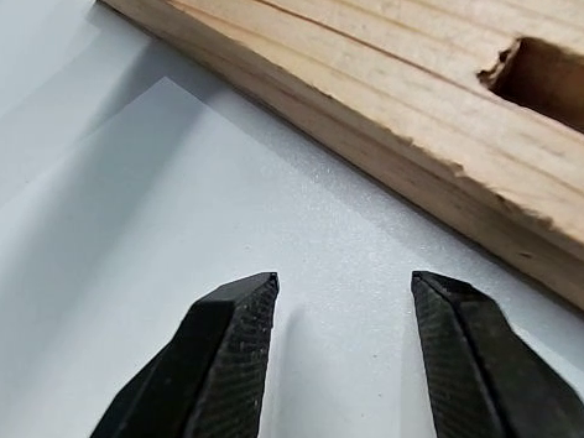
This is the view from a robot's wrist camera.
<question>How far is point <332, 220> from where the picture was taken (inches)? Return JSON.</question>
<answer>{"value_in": 4.8}</answer>
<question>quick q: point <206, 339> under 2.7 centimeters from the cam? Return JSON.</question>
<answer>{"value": false}</answer>
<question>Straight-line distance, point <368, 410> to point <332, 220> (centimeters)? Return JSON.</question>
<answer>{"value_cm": 5.8}</answer>
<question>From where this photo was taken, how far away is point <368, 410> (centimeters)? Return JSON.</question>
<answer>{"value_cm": 9.5}</answer>
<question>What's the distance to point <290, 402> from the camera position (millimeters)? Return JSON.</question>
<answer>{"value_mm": 103}</answer>
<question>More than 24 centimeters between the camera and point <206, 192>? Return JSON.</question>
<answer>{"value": false}</answer>
